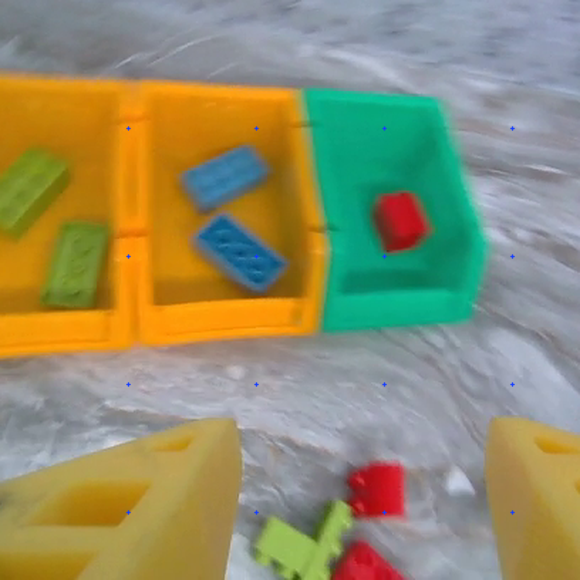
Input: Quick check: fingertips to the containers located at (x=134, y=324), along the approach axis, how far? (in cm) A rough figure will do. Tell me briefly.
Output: Still 22 cm.
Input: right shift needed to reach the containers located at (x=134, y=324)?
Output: no
